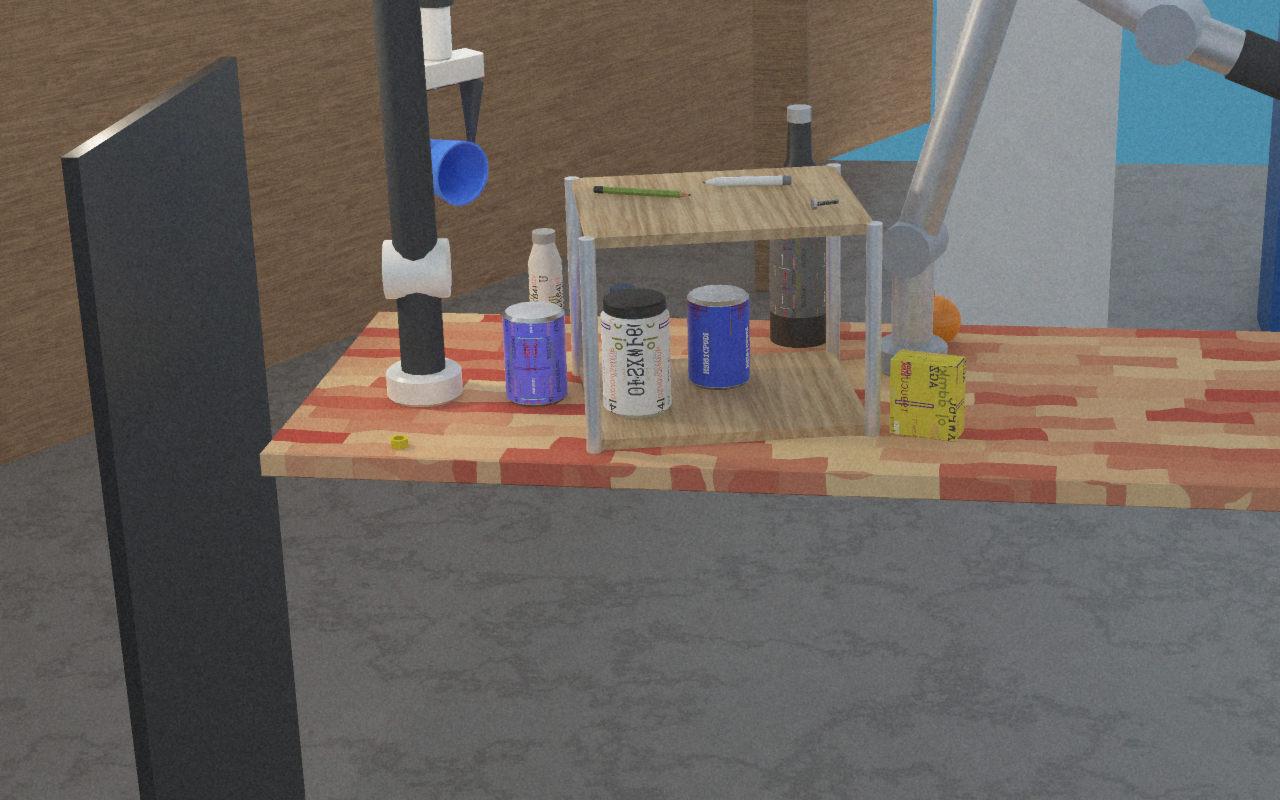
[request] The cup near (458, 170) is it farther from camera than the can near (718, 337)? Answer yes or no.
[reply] Yes.
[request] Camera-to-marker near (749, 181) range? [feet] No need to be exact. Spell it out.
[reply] Eight feet.
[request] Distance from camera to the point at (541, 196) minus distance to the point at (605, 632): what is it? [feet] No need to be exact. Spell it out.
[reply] Seven feet.
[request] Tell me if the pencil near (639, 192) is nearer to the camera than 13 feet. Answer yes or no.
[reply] Yes.
